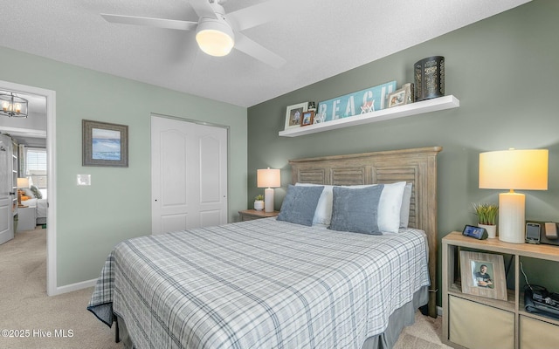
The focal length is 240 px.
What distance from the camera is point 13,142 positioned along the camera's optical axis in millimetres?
5801

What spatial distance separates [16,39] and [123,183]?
167 cm

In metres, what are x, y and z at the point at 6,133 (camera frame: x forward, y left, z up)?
(5.23, 5.89, 0.90)

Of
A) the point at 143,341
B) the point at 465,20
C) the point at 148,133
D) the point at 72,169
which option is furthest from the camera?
the point at 148,133

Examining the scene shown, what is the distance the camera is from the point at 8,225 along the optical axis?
474cm

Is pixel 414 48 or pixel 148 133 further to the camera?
pixel 148 133

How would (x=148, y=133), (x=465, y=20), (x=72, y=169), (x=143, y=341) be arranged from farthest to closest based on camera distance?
(x=148, y=133) > (x=72, y=169) > (x=465, y=20) > (x=143, y=341)

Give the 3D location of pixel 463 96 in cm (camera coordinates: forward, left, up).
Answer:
(214, -163, 69)

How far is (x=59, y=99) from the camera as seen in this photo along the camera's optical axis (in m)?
2.66

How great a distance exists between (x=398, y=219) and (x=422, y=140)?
2.85ft

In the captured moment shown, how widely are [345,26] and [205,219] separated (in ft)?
10.5

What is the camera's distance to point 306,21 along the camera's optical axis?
2020 mm

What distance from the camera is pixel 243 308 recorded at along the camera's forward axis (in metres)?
0.89

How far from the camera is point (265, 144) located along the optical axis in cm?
406

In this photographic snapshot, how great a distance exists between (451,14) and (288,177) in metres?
2.51

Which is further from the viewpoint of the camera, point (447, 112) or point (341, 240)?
point (447, 112)

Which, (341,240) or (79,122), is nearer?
(341,240)

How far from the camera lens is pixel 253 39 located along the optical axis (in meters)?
2.27

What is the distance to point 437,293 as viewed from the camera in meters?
2.22

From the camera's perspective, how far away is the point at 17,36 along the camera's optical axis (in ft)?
7.19

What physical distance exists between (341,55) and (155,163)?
2749 mm

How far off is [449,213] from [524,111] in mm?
966

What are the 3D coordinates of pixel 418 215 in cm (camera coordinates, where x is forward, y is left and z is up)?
(227, -130, -38)
